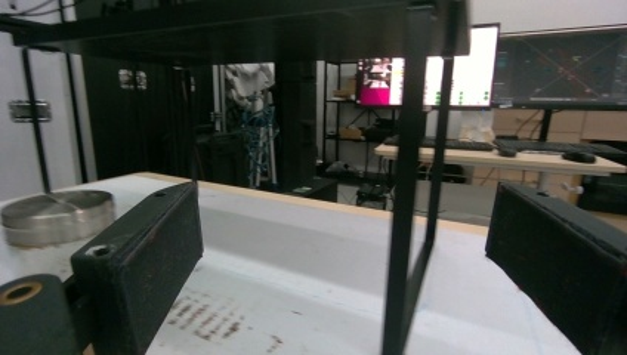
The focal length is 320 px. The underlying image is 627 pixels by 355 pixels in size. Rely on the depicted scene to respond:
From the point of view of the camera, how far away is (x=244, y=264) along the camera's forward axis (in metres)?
0.31

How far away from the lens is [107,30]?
0.831 ft

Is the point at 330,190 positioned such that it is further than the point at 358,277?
Yes

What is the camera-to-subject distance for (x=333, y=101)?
317.0 centimetres

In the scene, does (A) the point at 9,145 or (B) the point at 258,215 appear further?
(A) the point at 9,145

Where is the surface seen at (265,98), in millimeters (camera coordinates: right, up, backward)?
(-383, 622, -2569)

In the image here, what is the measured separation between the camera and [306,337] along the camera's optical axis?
0.22m

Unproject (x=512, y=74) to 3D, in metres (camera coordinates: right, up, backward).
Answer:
(0.842, 0.430, -1.350)

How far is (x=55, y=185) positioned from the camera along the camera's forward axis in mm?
1632

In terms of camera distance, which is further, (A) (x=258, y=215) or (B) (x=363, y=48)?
(A) (x=258, y=215)

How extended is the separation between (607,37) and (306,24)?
1.57m

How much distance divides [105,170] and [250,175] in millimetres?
920

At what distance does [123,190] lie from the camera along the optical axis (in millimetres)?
556

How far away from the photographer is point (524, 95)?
1346 mm

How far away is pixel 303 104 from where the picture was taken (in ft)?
8.22

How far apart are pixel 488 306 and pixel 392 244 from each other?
14.1 centimetres

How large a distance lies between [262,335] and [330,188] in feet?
5.55

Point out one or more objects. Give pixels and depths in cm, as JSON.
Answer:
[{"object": "metal lid", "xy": [58, 209], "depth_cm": 16.2}, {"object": "stand leg", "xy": [405, 222], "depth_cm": 17.0}]
